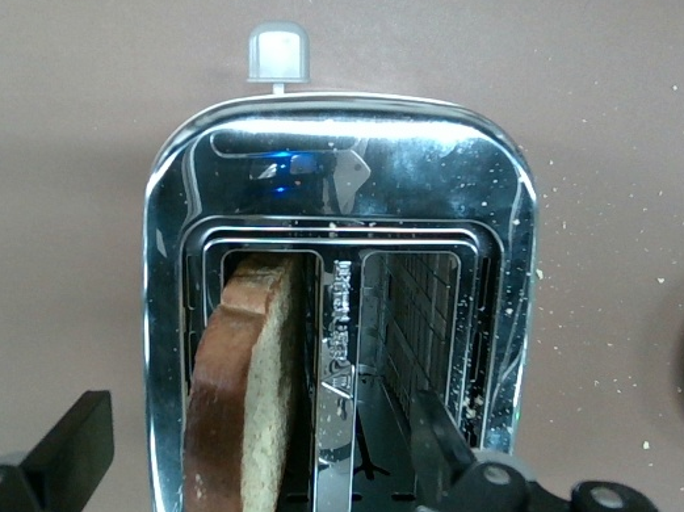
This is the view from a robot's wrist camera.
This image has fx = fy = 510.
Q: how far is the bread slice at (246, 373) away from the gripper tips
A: My estimate: 16 millimeters.
